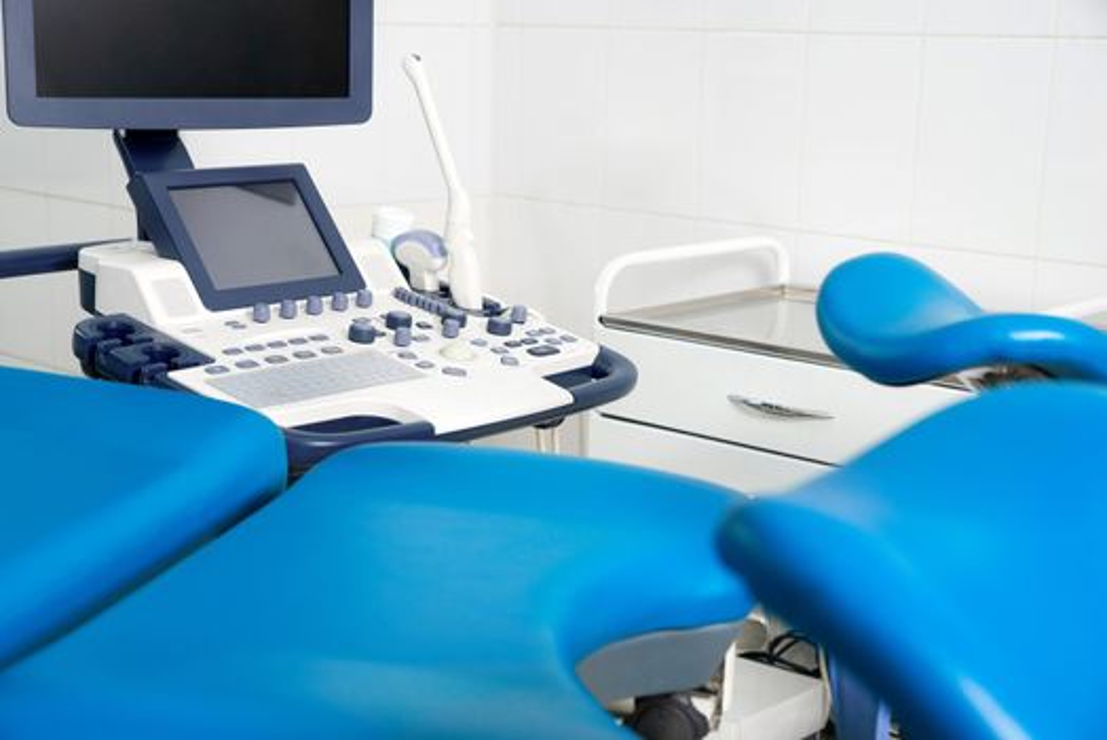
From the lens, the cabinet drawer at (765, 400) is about 3.04 m away.
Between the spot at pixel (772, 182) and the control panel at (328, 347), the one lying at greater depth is the spot at pixel (772, 182).
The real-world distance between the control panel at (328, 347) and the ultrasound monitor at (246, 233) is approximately 0.21 m.
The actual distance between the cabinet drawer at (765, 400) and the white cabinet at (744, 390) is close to 0.04 m.
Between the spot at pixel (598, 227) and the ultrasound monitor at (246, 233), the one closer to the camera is the ultrasound monitor at (246, 233).
